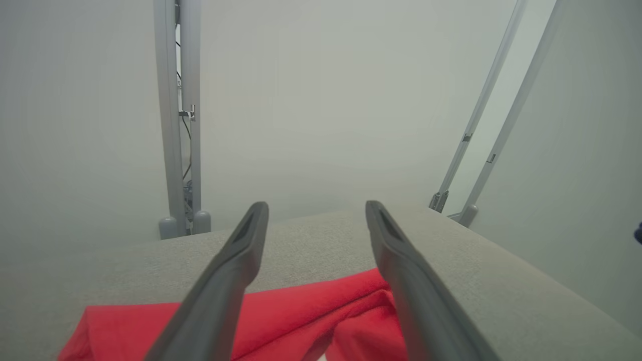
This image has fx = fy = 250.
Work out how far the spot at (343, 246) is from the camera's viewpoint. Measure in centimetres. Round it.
Looks like 38 centimetres.
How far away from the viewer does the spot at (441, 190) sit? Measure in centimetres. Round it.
111 centimetres.
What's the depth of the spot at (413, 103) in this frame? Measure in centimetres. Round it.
Approximately 81 centimetres.
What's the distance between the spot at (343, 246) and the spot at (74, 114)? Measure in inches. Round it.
Approximately 20 inches.
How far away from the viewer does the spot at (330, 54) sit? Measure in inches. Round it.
Roughly 24 inches.
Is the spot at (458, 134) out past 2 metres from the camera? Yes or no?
no
